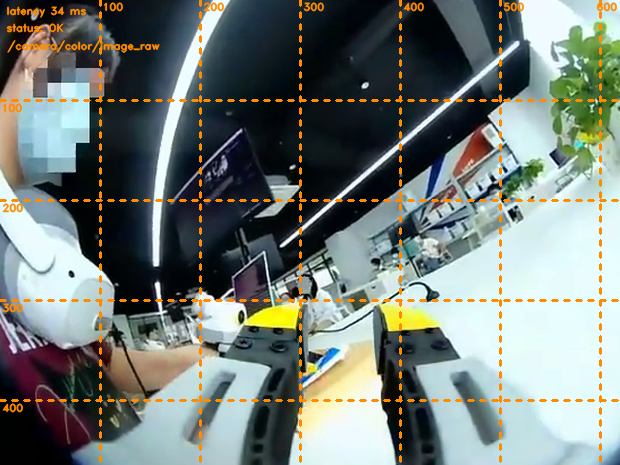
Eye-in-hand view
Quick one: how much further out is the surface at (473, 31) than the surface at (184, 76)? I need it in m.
0.37 m

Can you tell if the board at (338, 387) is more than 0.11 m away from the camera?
yes

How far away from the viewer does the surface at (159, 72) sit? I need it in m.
1.59 m

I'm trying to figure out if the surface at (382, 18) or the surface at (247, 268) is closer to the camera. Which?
the surface at (247, 268)

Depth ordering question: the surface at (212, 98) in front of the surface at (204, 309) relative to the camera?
no

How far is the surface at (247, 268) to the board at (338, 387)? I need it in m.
0.78 m

